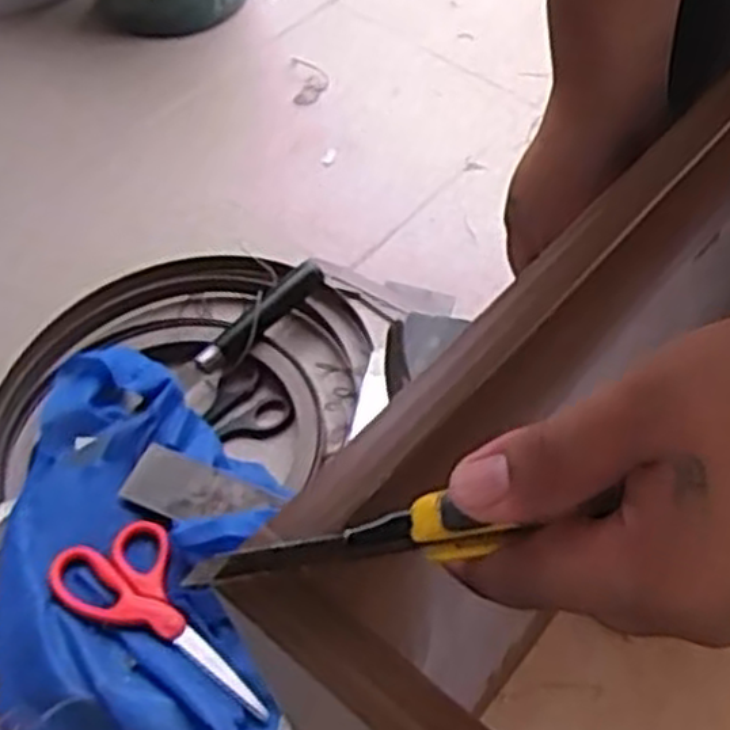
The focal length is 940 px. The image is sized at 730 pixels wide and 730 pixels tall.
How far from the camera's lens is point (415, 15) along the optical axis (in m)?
1.074

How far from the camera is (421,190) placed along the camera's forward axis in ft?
3.052

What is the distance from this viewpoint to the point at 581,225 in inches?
13.58

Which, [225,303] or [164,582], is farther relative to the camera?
[225,303]

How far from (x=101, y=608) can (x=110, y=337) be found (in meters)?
0.240

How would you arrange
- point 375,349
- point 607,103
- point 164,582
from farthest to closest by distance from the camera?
point 375,349
point 164,582
point 607,103

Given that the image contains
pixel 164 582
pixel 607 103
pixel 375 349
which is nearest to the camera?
pixel 607 103

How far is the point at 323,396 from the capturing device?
0.810 meters

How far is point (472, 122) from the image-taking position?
97.2cm

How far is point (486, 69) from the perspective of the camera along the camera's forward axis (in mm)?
1011

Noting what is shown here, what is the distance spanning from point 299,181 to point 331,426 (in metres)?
0.278

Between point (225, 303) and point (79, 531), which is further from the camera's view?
point (225, 303)

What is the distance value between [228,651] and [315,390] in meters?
0.209

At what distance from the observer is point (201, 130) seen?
999 mm

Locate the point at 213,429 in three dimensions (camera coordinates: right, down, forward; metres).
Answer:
(-0.112, 0.045, 0.794)

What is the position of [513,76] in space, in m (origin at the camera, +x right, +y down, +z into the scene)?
(0.163, -0.318, 0.997)

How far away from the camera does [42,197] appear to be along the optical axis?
3.176ft

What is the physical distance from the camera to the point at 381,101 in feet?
3.283

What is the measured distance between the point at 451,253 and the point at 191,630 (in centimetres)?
39.5

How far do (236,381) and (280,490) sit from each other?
124 mm

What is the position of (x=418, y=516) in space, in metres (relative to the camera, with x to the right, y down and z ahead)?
(0.016, 0.040, 0.268)

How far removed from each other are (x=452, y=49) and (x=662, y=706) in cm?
71.6

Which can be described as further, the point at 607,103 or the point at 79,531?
the point at 79,531
